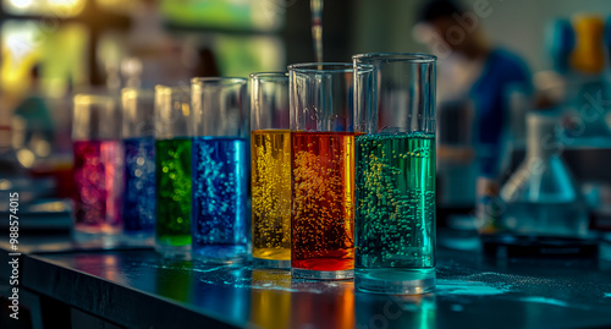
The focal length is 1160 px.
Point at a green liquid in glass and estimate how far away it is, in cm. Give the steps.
Pixel: (395, 202)
Edge pixels: (390, 279), (395, 135)
Apparent span = √((395 − 390)² + (279 − 135)²) = 144 px
Actual span ≈ 9.7 cm
Distance from the camera = focal length × actual span ÷ apparent span = 1160 × 9.7 ÷ 144 = 78.1 cm
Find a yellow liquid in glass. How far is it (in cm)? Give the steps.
Pixel: (271, 193)
Edge pixels: (270, 130), (273, 259)
Apparent span = √((273 − 270)² + (259 − 130)²) = 129 px
Actual span ≈ 9.9 cm
Distance from the camera = focal length × actual span ÷ apparent span = 1160 × 9.9 ÷ 129 = 89.0 cm
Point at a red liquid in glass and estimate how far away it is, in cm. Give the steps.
Pixel: (323, 201)
Edge pixels: (323, 132), (323, 269)
Apparent span = 269 − 132 = 137 px
Actual span ≈ 9.8 cm
Distance from the camera = focal length × actual span ÷ apparent span = 1160 × 9.8 ÷ 137 = 83.0 cm
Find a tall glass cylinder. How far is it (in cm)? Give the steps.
Pixel: (395, 174)
Edge pixels: (395, 54), (395, 291)
Apparent span = 291 − 54 = 237 px
Actual span ≈ 15.9 cm
Distance from the camera = focal length × actual span ÷ apparent span = 1160 × 15.9 ÷ 237 = 77.8 cm
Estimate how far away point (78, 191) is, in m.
1.180
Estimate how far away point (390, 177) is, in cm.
77.6
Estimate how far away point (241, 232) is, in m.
0.930
